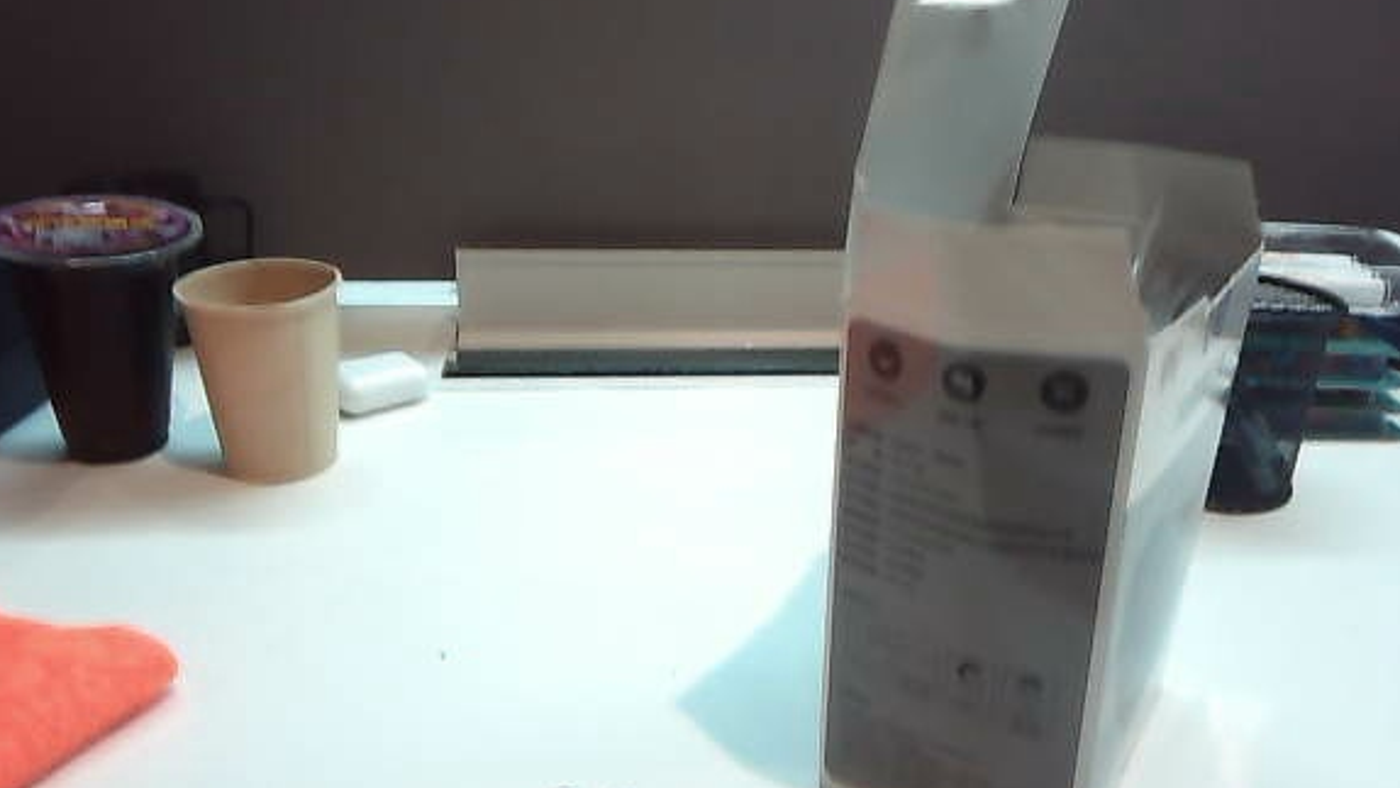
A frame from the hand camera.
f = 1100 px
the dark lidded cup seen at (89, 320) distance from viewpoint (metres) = 0.505
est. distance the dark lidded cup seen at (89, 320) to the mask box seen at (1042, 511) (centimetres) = 43.2
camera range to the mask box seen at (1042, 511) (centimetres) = 28.0
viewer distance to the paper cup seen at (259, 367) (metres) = 0.507
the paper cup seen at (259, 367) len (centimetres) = 11.1
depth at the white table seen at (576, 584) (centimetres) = 46.1
